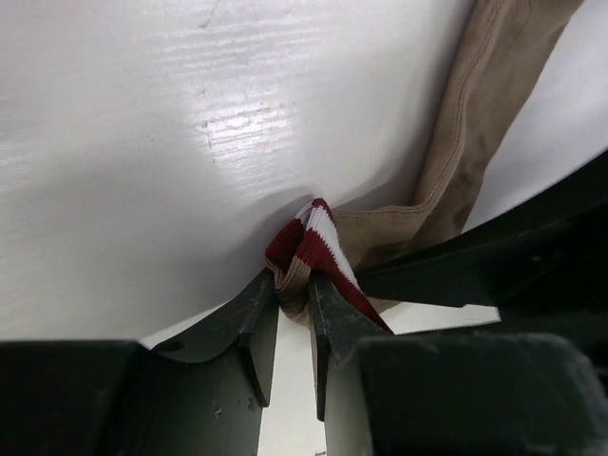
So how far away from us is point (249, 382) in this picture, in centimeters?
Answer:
Approx. 7.1 cm
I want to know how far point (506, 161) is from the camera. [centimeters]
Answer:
Approx. 19.9 cm
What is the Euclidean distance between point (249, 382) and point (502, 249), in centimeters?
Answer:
Approx. 11.7 cm
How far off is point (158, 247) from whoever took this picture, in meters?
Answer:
Approx. 0.120 m
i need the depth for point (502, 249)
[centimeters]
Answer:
Approx. 14.5 cm
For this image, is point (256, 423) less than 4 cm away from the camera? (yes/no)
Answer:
No
